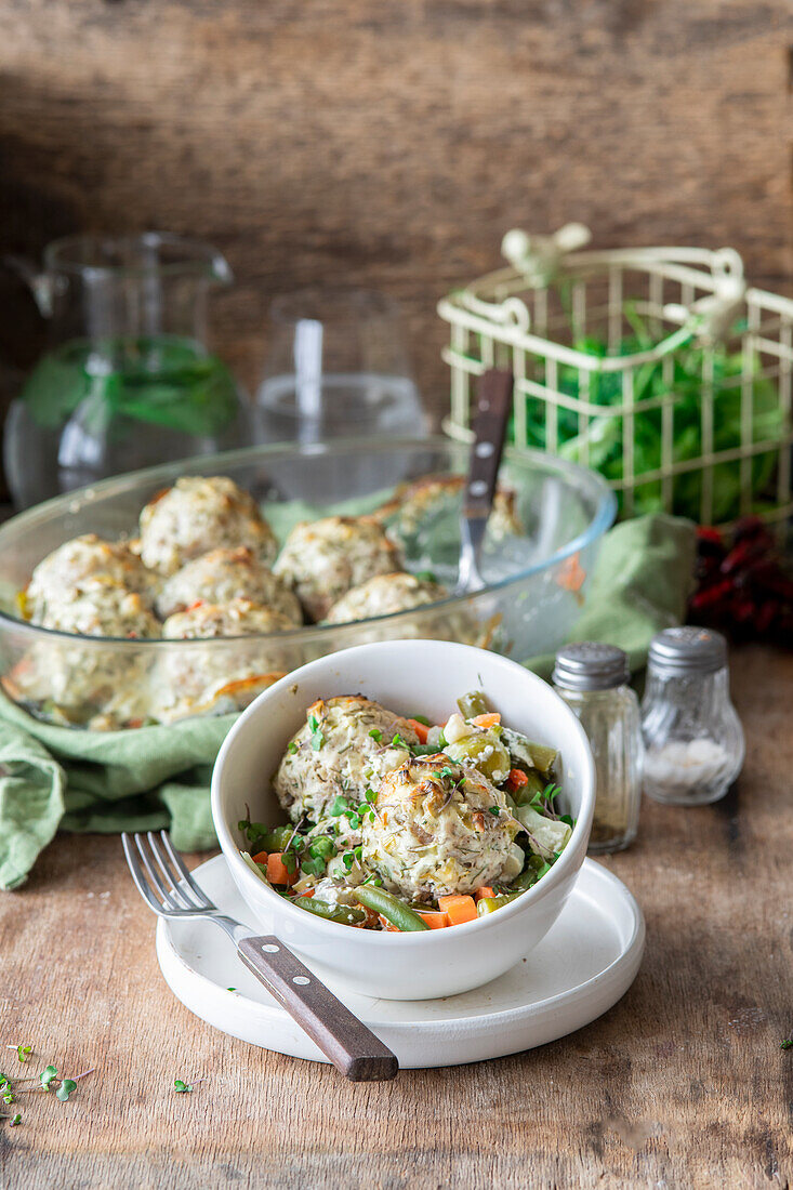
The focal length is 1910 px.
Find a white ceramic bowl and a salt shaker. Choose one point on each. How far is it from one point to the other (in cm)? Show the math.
White ceramic bowl: pixel (430, 698), depth ≈ 76.2 cm
Salt shaker: pixel (607, 736), depth ≈ 81.8 cm
Gap in the image plane ≈ 7.9 cm
Depth gap = 81.8 - 76.2 = 5.6 cm
Total distance = sqrt(gap in the image plane^2 + depth gap^2) = sqrt(7.9^2 + 5.6^2) = 9.7 cm
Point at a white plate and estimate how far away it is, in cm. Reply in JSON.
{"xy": [425, 1023], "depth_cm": 67.1}
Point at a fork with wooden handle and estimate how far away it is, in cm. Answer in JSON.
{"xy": [262, 962], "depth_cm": 66.2}
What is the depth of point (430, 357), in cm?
132.9
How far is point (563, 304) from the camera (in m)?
1.277
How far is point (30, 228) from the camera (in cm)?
124.9
